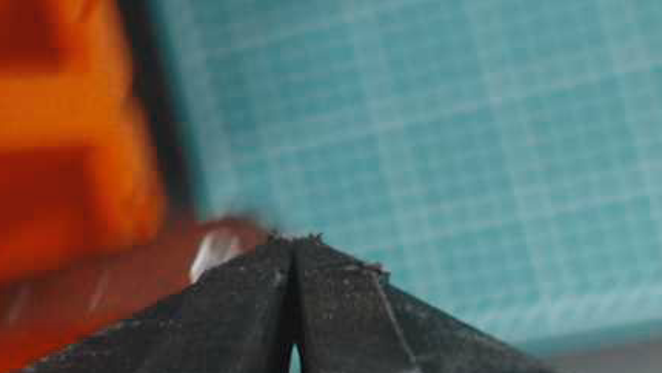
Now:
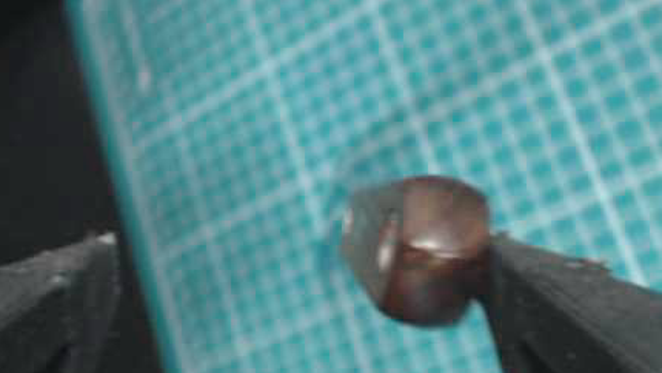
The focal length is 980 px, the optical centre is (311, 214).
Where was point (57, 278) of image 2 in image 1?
on the gripper
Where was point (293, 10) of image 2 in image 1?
out of view
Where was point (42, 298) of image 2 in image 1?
on the gripper
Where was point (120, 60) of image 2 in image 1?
out of view
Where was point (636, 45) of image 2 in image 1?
out of view
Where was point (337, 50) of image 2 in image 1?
out of view
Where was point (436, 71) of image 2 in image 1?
out of view
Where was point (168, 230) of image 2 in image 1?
out of view
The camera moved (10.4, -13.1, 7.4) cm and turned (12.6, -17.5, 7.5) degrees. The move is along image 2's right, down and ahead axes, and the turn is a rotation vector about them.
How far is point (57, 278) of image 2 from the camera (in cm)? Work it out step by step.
In image 1: it moves with the camera, so can't triangulate
Depth ≈ 12.6 cm
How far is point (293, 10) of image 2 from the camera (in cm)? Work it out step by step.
In image 1: out of view, so can't triangulate
Depth ≈ 36.3 cm
